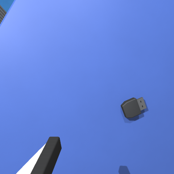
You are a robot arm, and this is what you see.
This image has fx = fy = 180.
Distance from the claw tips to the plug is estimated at 10 centimeters.
